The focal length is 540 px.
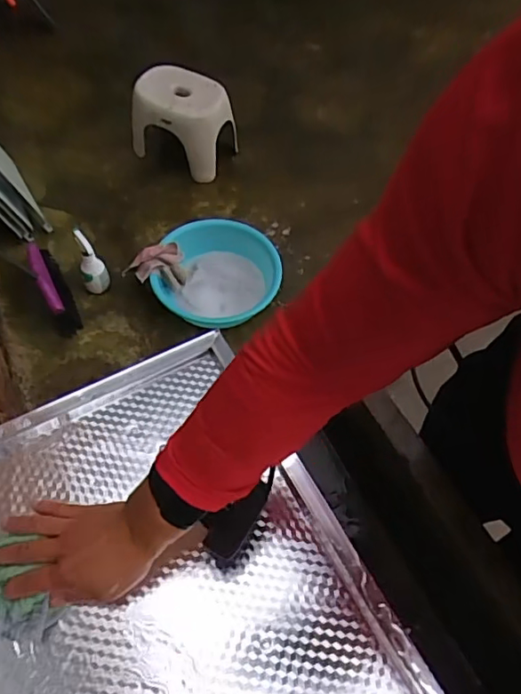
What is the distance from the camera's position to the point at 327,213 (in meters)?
1.891

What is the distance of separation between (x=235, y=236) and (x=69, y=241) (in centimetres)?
53.8

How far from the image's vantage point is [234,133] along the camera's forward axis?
1914mm

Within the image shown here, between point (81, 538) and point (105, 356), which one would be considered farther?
point (105, 356)

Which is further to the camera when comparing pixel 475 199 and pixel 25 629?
pixel 25 629

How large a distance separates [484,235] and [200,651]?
2.420 ft

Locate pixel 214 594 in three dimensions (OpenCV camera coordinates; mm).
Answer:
(-67, 362, 798)

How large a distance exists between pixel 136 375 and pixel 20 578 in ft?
0.767

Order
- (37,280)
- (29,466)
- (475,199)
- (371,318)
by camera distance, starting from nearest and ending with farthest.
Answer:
(475,199), (371,318), (29,466), (37,280)

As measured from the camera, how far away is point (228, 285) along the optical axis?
67.63 inches

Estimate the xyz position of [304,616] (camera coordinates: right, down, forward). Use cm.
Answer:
(6.4, 39.2, 79.2)

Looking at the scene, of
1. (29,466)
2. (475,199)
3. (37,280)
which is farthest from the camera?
(37,280)

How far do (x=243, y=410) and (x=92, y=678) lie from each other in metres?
0.299

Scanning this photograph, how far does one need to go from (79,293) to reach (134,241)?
27.4 cm

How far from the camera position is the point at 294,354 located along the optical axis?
36.2cm

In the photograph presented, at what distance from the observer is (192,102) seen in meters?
1.706

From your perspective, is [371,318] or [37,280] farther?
[37,280]

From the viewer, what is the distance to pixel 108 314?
5.353ft

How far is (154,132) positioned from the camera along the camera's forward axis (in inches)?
69.61

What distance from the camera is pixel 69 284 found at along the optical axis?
1.650m

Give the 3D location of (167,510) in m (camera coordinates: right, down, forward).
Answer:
(-0.077, 0.136, 0.452)

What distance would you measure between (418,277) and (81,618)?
45.4 cm

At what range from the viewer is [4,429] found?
0.586m
